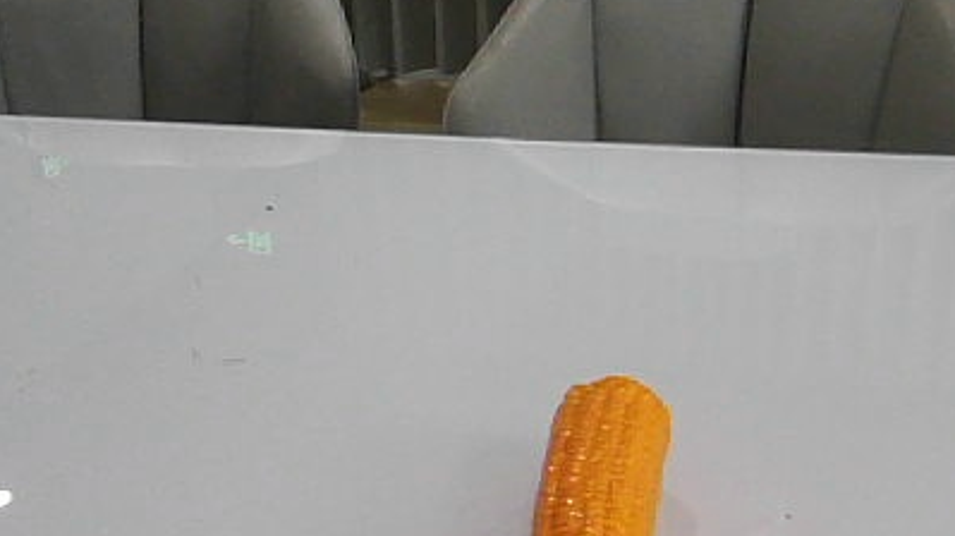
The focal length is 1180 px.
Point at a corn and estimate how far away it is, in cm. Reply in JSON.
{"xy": [606, 477], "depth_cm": 41.0}
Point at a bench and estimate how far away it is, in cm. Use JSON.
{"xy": [199, 510], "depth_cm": 45.8}
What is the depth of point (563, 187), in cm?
81.5
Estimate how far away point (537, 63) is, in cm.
101.5
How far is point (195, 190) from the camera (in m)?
0.800
